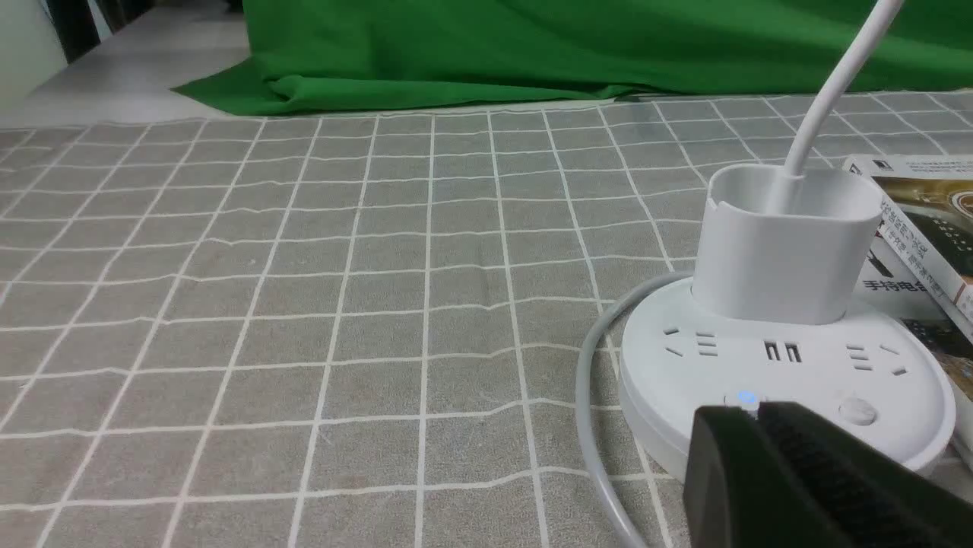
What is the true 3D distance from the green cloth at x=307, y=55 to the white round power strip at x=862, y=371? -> 517 mm
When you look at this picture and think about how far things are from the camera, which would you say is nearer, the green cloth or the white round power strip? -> The white round power strip
